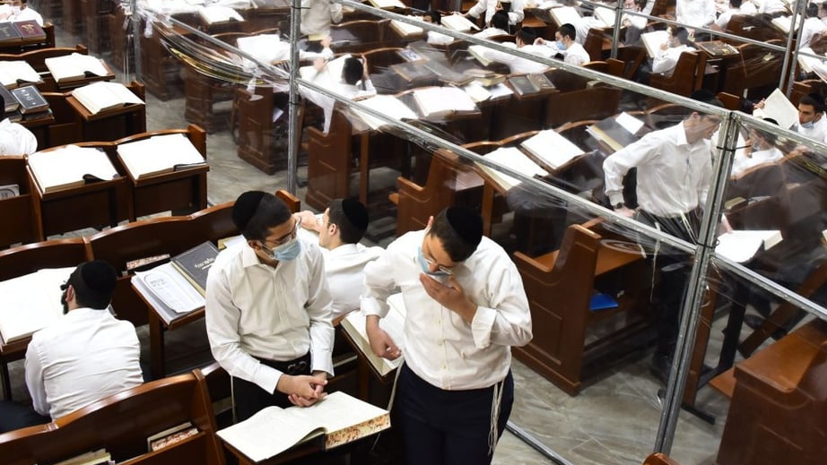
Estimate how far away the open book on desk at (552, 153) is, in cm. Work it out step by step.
Edges: (520, 144), (584, 153)
True span ≈ 31.4 cm
Span in pixels = √((584 - 520)² + (153 - 144)²) = 65 px
Focal length ≈ 900 px
Distance = focal length · true span / span in pixels = 900 · 31.4 / 65 = 434.8 cm
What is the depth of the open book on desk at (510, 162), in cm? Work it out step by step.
Edges: (480, 166), (547, 175)
True span ≈ 32.9 cm
Span in pixels = √((547 - 480)² + (175 - 166)²) = 68 px
Distance = focal length · true span / span in pixels = 900 · 32.9 / 68 = 435.4 cm
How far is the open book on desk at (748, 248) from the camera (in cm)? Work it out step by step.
Edges: (717, 240), (782, 240)
True span ≈ 24.1 cm
Span in pixels = 782 - 717 = 65 px
Distance = focal length · true span / span in pixels = 900 · 24.1 / 65 = 333.7 cm
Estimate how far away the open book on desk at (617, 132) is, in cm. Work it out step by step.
Edges: (596, 142), (640, 119)
True span ≈ 23.1 cm
Span in pixels = √((640 - 596)² + (142 - 119)²) = 50 px
Distance = focal length · true span / span in pixels = 900 · 23.1 / 50 = 415.8 cm
